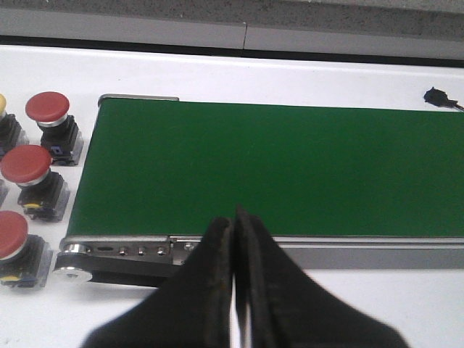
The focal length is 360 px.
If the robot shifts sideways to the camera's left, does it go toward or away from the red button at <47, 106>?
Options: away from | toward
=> toward
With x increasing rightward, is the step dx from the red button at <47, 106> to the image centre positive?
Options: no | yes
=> yes
